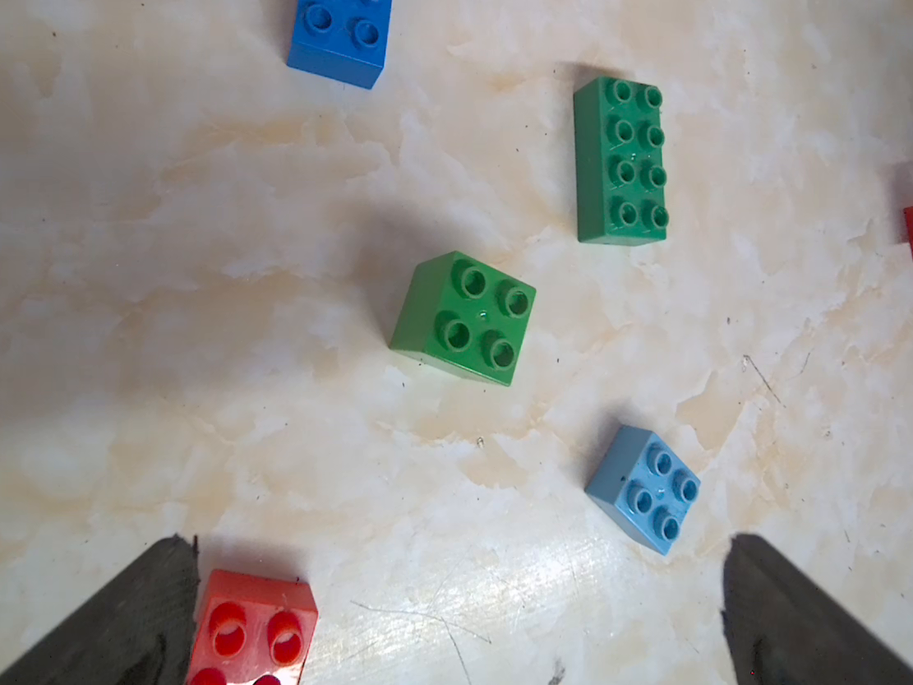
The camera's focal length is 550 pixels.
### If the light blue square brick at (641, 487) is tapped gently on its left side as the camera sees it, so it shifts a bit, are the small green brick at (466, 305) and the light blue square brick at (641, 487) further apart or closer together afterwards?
Further apart

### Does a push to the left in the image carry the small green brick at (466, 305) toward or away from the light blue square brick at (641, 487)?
Away from

